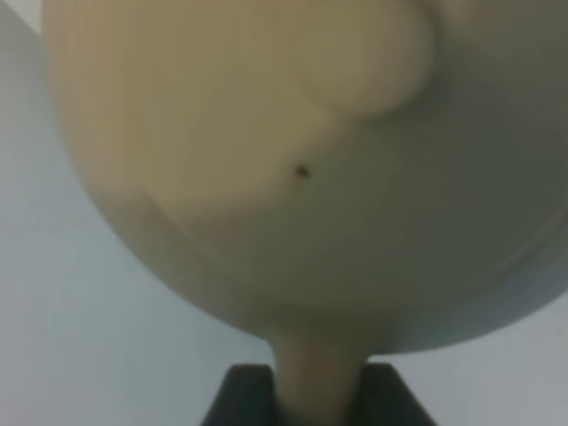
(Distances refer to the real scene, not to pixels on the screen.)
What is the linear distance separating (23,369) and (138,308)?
0.063 metres

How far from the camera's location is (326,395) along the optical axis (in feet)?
0.329

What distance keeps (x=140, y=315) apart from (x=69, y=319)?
3.8 centimetres

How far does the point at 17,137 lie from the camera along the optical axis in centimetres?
43.2

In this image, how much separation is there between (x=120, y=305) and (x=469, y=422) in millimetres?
184

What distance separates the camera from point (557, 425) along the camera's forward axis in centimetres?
39.4

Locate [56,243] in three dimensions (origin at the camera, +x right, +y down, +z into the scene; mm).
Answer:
(-113, 15, 437)

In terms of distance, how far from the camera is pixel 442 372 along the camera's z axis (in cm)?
42.0

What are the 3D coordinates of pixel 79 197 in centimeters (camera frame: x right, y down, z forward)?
(-10.3, -0.8, 44.3)

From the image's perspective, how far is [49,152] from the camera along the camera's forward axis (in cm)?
43.8

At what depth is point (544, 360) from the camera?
14.47 inches

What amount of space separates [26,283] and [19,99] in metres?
0.091

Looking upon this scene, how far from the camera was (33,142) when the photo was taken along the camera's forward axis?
17.12 inches

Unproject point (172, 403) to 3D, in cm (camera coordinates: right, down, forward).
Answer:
(-5.8, 9.9, 46.2)

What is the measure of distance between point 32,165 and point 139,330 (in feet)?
0.331

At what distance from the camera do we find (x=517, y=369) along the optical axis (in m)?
0.382

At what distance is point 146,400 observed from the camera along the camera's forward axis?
1.495 ft
